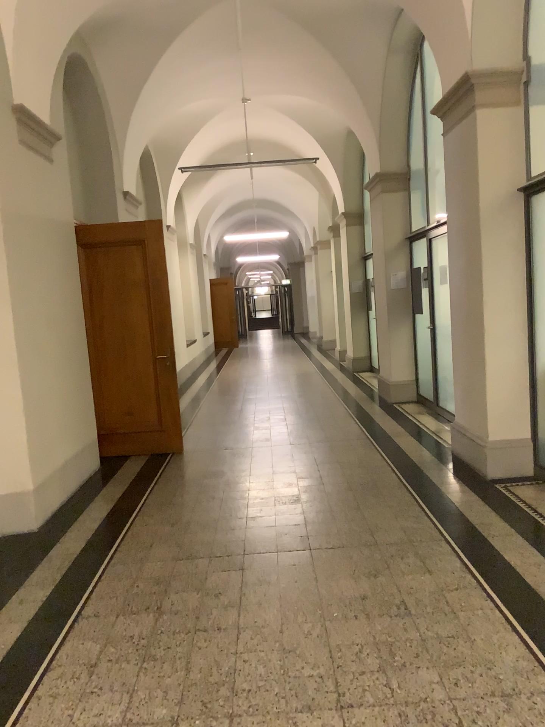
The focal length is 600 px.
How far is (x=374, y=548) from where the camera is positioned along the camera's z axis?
3.55m

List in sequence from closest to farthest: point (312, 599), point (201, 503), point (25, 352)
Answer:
point (312, 599) → point (25, 352) → point (201, 503)

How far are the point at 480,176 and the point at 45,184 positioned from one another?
3425mm

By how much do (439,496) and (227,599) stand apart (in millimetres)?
1899

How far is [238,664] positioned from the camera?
8.24 ft

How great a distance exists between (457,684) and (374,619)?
1.78 ft

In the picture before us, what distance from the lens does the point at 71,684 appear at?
246 centimetres

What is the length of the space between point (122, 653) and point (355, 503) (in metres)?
2.09

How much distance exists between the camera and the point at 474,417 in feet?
15.8

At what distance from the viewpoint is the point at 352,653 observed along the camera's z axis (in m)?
2.53

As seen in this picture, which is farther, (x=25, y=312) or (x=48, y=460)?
(x=48, y=460)

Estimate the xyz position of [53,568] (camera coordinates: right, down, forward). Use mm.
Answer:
(-1299, 1222, 3576)

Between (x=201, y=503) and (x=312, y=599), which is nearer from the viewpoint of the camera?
(x=312, y=599)

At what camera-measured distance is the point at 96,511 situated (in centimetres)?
450

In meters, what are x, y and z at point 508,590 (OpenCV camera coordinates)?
(1.14, 1.12, 2.94)

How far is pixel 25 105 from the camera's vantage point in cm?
450

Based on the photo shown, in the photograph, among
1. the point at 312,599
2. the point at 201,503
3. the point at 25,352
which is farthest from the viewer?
the point at 201,503

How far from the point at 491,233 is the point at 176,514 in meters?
3.13

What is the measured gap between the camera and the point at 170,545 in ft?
12.4

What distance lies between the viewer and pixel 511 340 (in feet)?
15.2

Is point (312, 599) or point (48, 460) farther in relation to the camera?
point (48, 460)

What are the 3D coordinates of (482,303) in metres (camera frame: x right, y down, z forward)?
(1.60, -0.44, 4.62)

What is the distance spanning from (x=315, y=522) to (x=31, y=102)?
3.76m
